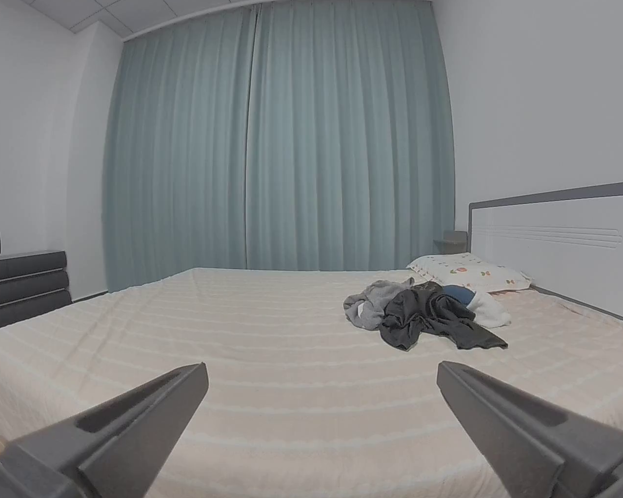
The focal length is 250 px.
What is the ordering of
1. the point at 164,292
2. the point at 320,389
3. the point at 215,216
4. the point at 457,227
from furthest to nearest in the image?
the point at 215,216 > the point at 457,227 > the point at 164,292 > the point at 320,389

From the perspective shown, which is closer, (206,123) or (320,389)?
(320,389)

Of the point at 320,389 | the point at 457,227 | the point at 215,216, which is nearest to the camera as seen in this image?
the point at 320,389

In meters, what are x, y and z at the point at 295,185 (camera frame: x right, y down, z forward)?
(-0.129, -0.503, 1.953)

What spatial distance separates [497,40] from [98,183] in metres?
3.46

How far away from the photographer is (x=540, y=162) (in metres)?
0.85

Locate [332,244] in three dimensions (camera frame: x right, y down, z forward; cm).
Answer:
(16.2, -3.5, 196.7)

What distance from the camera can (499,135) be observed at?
1.17 m

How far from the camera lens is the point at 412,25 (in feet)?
5.59

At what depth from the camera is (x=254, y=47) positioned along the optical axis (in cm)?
186.2

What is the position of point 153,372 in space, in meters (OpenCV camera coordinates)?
(-0.338, 0.266, 0.460)

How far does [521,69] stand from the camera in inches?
33.29

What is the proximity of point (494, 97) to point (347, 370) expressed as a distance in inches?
65.20

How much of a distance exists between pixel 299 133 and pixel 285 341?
1.71 meters

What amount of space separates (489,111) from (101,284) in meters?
3.59

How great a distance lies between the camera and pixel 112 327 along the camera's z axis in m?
0.65

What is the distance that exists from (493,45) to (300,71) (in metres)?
1.47

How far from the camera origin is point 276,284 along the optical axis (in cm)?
130.8

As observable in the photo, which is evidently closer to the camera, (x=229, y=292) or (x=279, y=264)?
(x=229, y=292)

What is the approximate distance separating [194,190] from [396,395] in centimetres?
214.9

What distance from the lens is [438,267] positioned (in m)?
1.22

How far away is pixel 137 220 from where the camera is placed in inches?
84.22

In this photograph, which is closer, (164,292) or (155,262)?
(164,292)
